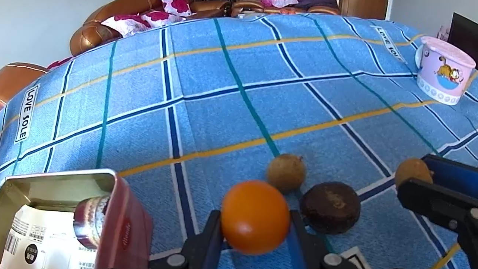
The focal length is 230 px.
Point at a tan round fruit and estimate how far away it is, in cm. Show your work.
Position in the image: (286, 172)
Edge pixels: (272, 160), (302, 183)
Size in the image = sqrt((302 - 272)**2 + (183 - 160)**2) = 38 px
True size ~ 2.5 cm
Depth = focal length * true size / size in the image = 230 * 2.5 / 38 = 15.1 cm
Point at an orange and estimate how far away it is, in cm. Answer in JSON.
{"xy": [255, 217], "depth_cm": 10.0}
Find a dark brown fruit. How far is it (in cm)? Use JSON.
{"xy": [330, 208], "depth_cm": 12.3}
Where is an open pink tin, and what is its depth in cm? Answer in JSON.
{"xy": [60, 176], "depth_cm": 10.8}
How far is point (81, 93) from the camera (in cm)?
21.9
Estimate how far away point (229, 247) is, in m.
0.127
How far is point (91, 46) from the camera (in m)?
1.496
